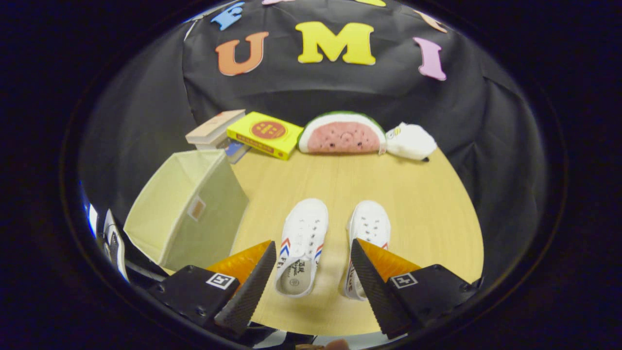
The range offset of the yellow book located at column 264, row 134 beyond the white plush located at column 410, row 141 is 8.1 centimeters.
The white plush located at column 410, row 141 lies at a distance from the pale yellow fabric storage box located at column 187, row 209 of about 61.1 centimeters.
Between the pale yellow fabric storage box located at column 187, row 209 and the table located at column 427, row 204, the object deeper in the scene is the table.
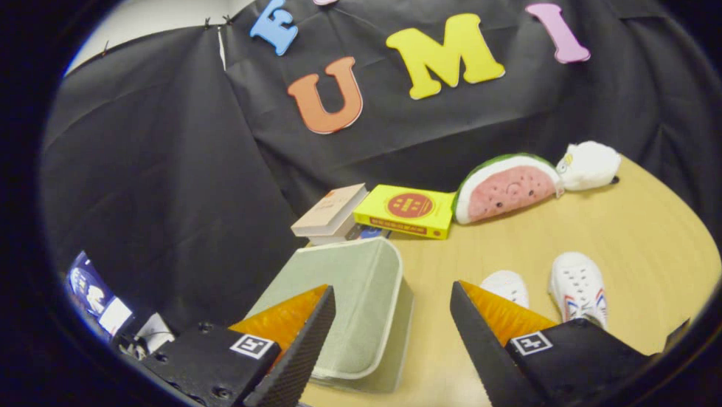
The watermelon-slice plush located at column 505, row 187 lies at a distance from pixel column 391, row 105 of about 55.1 centimeters.
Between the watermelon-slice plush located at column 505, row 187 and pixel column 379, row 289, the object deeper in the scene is the watermelon-slice plush located at column 505, row 187.
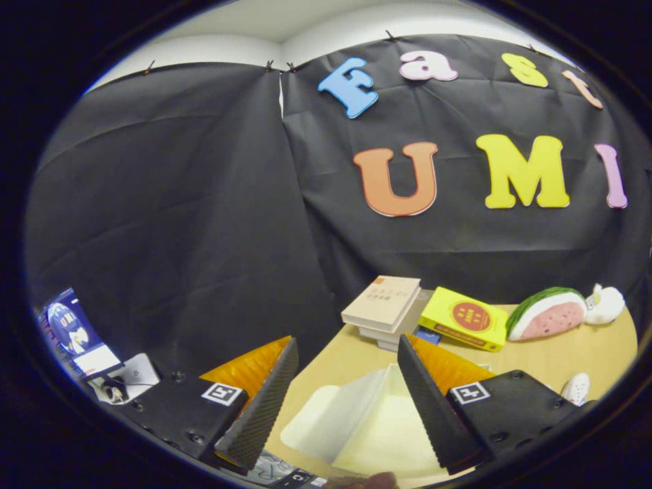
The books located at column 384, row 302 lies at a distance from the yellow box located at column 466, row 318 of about 24.7 centimeters.
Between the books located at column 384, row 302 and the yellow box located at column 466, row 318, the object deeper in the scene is the books.
